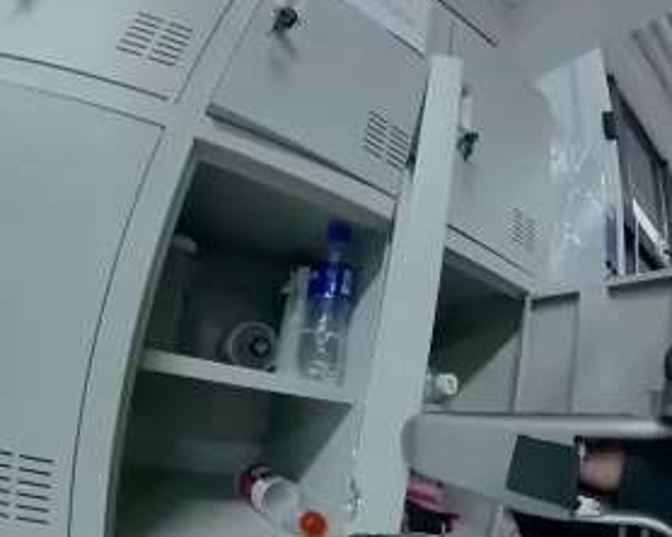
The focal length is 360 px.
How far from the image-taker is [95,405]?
0.269 metres

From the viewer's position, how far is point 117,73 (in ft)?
1.123

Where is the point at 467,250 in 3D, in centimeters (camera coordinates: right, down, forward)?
(18.7, -3.0, 50.9)

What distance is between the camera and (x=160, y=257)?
0.338m

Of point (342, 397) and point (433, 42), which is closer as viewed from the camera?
point (342, 397)

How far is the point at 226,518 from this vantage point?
419 mm

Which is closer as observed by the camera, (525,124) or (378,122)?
(378,122)

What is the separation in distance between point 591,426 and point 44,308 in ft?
1.224

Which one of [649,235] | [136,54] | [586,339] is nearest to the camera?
[136,54]

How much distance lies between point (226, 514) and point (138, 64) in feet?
1.854

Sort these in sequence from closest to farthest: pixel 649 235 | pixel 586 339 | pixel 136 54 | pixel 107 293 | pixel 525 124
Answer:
pixel 107 293 < pixel 136 54 < pixel 586 339 < pixel 525 124 < pixel 649 235

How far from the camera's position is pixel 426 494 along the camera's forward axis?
0.499 metres

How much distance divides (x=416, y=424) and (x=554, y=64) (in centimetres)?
186.3

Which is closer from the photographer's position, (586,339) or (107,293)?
(107,293)

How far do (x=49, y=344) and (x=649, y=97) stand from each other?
17.604 ft

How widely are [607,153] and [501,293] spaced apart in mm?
2121

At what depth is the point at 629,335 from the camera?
1.293 ft

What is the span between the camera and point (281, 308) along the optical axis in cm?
73.5

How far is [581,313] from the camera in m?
0.465

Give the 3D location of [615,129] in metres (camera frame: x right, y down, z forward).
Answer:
(1.761, -0.999, 2.012)

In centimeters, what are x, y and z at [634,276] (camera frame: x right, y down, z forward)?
(39.9, -0.8, 40.7)

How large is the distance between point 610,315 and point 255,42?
1.867 feet

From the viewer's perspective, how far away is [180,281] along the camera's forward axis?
53.5 centimetres
